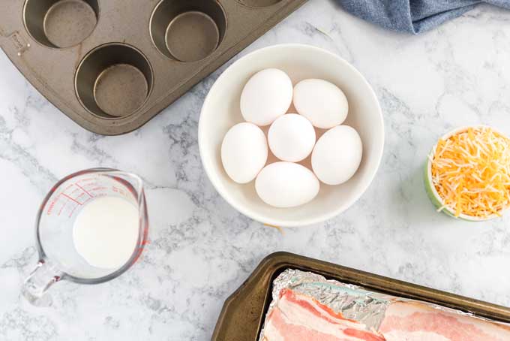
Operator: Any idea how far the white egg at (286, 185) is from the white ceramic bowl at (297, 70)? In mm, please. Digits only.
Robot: 109
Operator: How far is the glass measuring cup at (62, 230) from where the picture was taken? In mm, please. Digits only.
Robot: 661
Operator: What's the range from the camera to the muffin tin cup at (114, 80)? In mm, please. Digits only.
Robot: 723
